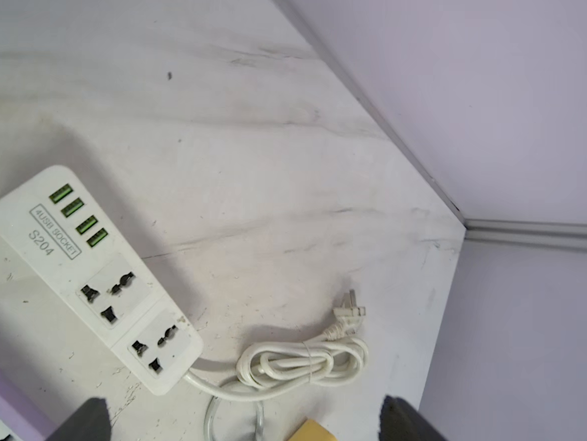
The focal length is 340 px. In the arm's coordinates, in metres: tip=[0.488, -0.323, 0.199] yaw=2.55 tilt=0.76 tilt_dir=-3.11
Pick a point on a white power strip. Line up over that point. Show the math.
White power strip: at (99, 278)
Where the gripper would land: (108, 300)
Offset right in the picture ≈ -0.004 m
Offset up in the picture ≈ 0.014 m
Picture right, in the arm's axes = (cos(yaw), sin(yaw)) = (cos(2.55), sin(2.55)) = (-0.830, 0.558)
Picture up, in the arm's axes = (-sin(yaw), cos(yaw)) = (-0.558, -0.830)
Move = offset right × picture right + offset up × picture up = -0.004 × (-0.830, 0.558) + 0.014 × (-0.558, -0.830) = (-0.004, -0.014) m
Goal = tip + move = (0.488, -0.323) + (-0.004, -0.014) = (0.484, -0.337) m
Length of the move = √((-0.004)² + (-0.014)²) = 0.015 m
Lined up before the move (within 0.02 m)? 0.015 < 0.02, so yes
